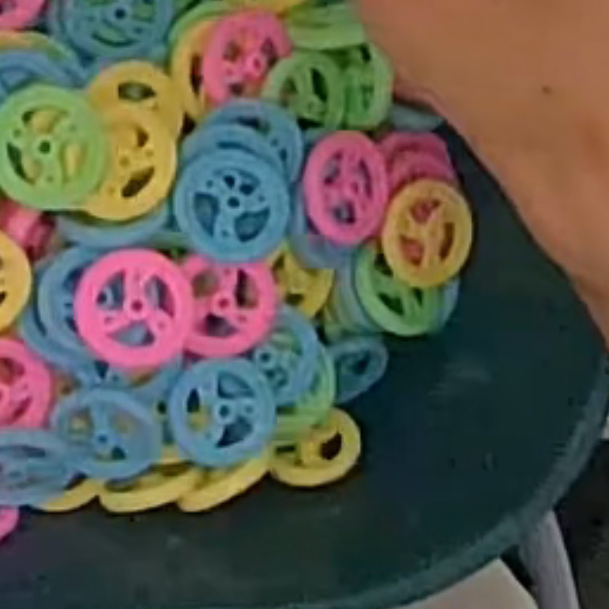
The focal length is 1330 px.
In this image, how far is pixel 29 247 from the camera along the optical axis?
13.00 inches

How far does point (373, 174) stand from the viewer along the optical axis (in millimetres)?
363

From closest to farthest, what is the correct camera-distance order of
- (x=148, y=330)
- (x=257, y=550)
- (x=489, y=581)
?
(x=148, y=330)
(x=257, y=550)
(x=489, y=581)

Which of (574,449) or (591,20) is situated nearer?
(591,20)

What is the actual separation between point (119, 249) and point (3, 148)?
0.038m

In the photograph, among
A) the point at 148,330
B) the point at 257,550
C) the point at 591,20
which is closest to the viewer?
the point at 591,20

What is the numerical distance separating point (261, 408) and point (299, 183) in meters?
0.061

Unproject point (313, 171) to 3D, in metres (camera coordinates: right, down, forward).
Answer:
(0.002, -0.035, 0.349)

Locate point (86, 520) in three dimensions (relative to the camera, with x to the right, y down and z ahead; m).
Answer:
(-0.060, 0.059, 0.359)

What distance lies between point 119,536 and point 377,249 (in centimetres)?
10.6

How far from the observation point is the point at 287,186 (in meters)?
0.347

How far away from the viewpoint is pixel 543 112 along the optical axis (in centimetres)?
27.1

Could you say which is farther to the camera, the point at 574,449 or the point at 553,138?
the point at 574,449

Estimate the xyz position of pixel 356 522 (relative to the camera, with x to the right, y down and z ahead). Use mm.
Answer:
(14, 60, 368)

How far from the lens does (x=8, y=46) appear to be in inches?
13.33

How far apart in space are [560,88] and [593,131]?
12 millimetres

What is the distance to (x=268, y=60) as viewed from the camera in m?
0.358

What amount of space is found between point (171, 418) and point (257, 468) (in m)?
0.030

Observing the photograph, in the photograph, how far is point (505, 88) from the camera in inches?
10.63

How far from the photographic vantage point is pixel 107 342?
32.7 cm

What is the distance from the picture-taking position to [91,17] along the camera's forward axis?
35.4 cm

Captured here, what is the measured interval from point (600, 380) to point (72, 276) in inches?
5.24
